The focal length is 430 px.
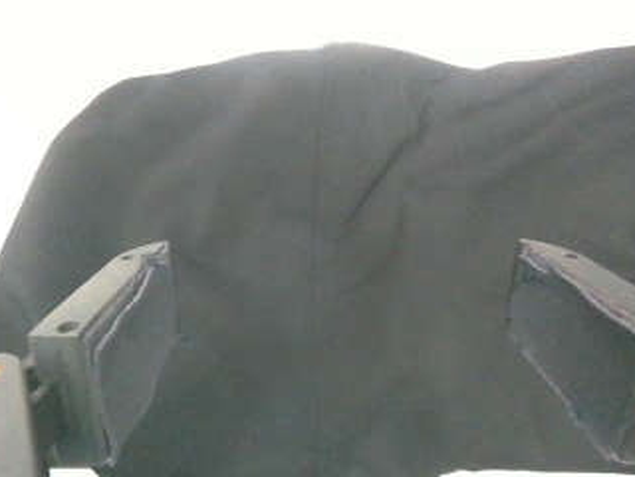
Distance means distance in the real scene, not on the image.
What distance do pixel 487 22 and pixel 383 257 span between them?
167 mm

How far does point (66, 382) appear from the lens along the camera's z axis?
6.4 centimetres

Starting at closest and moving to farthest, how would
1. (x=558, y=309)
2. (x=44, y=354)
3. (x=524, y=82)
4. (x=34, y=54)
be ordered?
(x=44, y=354) → (x=558, y=309) → (x=34, y=54) → (x=524, y=82)

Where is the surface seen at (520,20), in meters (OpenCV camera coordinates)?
(0.126, -0.135, 0.271)

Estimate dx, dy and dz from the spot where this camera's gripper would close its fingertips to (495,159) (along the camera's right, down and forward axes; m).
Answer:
(0.090, -0.050, 0.121)

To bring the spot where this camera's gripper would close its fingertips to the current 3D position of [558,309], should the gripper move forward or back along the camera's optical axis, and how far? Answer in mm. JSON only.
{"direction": "back", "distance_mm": 29}

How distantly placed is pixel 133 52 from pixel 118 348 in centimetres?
20.2

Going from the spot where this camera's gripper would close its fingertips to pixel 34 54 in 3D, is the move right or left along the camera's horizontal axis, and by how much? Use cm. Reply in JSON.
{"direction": "left", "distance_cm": 15.3}

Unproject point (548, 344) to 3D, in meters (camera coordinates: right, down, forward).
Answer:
(0.046, 0.021, 0.088)

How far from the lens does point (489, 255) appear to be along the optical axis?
218mm

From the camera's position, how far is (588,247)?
0.735 feet

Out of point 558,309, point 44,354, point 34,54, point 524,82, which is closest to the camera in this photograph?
point 44,354

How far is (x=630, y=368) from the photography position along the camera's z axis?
0.069 meters

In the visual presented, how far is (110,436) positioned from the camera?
69mm

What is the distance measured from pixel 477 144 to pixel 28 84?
0.767 ft

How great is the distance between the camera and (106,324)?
7.0 centimetres

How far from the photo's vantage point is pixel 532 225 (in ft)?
0.742

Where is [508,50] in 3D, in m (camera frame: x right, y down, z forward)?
(0.114, -0.112, 0.260)

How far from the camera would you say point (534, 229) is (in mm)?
226

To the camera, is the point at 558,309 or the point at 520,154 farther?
the point at 520,154

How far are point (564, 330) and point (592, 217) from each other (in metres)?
0.178

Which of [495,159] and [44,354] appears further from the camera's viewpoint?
[495,159]

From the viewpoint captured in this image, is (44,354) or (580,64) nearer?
(44,354)

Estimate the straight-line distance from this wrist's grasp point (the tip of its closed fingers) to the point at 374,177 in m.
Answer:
0.118

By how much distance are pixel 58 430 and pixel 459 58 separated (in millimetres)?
263

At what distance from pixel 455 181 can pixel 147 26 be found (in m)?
0.187

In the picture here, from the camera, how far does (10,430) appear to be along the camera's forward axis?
0.050 metres
